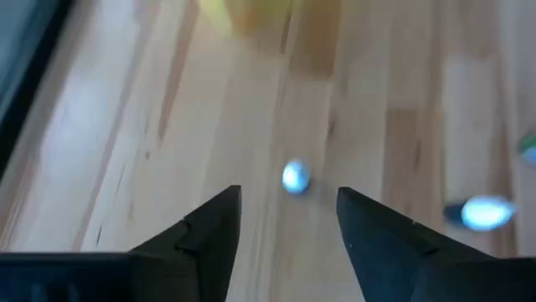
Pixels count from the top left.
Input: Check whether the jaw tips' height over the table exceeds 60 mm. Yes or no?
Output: yes
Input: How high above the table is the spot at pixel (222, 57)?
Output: 0 mm
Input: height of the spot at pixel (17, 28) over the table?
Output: 17 mm
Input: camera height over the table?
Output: 208 mm
